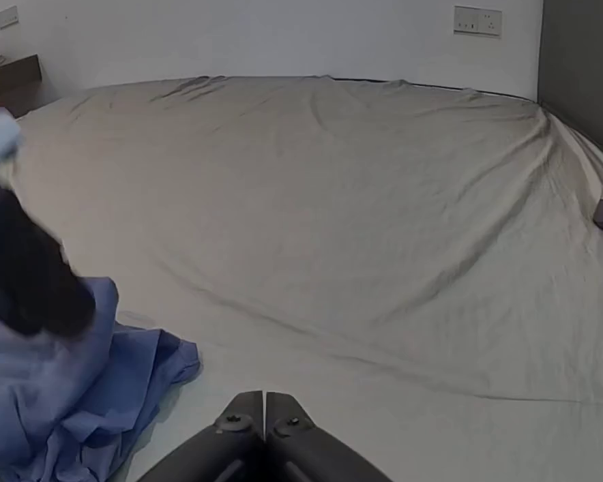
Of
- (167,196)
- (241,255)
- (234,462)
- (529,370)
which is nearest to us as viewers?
(234,462)

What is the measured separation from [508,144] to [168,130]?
0.796 meters

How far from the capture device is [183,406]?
11.04 inches

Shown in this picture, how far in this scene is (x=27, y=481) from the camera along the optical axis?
0.611 feet

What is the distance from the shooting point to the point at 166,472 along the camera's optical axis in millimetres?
65

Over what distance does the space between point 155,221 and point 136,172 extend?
0.686 feet

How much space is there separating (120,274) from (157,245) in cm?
6.8

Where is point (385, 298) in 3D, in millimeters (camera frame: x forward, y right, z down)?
(386, 85, 58)

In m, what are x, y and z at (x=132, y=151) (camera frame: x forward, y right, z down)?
(0.776, -0.367, -0.196)

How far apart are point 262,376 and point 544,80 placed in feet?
4.419

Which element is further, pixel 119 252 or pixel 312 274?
pixel 119 252

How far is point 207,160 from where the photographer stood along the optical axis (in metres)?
0.709

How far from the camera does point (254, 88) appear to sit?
124.8 centimetres

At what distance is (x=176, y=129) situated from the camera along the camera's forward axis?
0.887 meters

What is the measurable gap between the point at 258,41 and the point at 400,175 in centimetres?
102.8

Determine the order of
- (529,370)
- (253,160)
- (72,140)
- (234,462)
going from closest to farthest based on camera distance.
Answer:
(234,462), (529,370), (253,160), (72,140)

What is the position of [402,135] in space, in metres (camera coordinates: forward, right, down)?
(0.805, 0.221, -0.227)

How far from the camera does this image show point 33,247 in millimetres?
169

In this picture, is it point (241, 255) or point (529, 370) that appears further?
point (241, 255)

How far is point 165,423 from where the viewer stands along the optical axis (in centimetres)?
26.7

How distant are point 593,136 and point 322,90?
820 millimetres

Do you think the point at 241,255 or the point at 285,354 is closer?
the point at 285,354

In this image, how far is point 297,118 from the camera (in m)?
0.925
